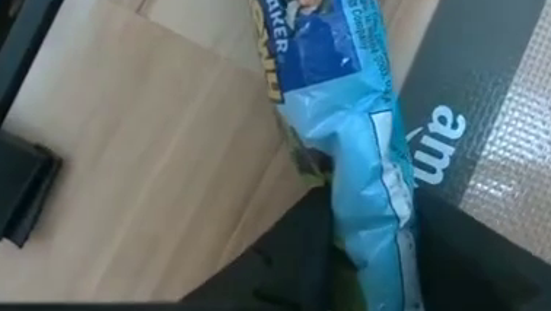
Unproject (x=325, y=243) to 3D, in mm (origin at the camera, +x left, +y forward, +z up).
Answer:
(-9, 84, -15)

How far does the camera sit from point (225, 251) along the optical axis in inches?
4.90

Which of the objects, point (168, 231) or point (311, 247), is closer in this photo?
point (311, 247)

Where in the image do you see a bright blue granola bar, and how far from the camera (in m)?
[315,32], 0.094 m

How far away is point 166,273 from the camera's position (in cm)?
12.7

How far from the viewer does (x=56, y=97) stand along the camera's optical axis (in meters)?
0.125

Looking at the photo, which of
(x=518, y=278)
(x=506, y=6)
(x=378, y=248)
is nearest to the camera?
(x=518, y=278)

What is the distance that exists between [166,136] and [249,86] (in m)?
0.025

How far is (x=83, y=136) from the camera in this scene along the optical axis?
0.126 meters

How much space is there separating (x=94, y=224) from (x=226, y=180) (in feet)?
0.118

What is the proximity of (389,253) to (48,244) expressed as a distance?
0.089 metres

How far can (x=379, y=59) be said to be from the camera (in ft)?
0.314

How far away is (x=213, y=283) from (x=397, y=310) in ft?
0.134

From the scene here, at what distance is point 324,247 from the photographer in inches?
3.27

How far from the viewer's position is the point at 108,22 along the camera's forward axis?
0.399 feet

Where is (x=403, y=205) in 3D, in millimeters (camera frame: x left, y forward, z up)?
(-25, 91, -10)

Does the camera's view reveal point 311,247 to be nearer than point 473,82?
Yes

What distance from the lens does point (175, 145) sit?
4.85 inches
